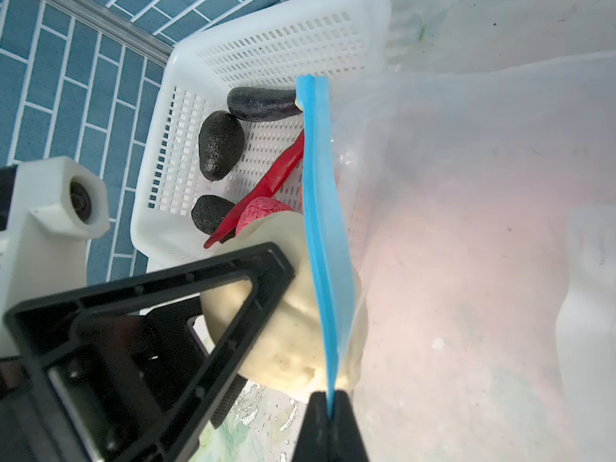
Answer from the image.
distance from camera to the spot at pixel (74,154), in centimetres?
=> Close to 58.6 cm.
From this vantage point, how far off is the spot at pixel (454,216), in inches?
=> Its depth is about 10.7 in.
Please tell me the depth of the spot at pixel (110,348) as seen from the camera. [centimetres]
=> Around 10.4 cm.
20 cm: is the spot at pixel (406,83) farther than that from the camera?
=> Yes
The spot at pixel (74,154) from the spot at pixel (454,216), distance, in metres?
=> Around 0.638 m.
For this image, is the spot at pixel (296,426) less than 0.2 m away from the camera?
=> No
